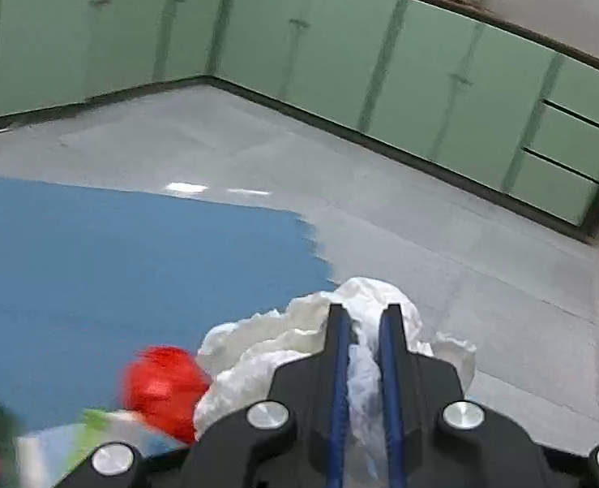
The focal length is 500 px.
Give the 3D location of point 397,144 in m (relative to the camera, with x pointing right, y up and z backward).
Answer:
(0.442, 0.447, -2.200)

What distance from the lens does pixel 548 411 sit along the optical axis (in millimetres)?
1038

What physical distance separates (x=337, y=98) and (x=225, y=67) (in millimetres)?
664

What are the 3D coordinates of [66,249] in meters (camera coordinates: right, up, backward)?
(-0.193, -0.008, -0.381)

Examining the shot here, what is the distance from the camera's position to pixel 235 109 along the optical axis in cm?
233.3

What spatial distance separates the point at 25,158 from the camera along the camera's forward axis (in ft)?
4.797

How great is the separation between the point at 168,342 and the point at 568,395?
44.41 inches

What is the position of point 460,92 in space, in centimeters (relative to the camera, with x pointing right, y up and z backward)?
(67.9, 63.9, -197.3)

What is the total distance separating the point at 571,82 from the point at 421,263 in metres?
1.033

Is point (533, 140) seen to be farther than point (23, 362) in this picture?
Yes

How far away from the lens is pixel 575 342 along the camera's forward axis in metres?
1.305

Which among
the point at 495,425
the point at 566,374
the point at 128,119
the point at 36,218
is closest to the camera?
the point at 495,425

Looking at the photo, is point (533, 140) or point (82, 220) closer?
point (82, 220)

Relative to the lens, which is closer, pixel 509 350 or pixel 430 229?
pixel 509 350

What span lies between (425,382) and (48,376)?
26.1cm

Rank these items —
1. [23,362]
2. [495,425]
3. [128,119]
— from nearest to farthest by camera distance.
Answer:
1. [495,425]
2. [23,362]
3. [128,119]

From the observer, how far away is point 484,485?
0.066 m

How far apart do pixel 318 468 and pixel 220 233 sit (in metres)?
0.387

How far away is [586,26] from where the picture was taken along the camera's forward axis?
2.023 metres

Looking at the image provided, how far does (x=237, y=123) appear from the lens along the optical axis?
217.9 cm

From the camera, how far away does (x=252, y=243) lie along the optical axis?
45.1 cm

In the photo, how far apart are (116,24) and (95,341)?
1.870 m

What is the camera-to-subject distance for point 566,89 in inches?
68.86
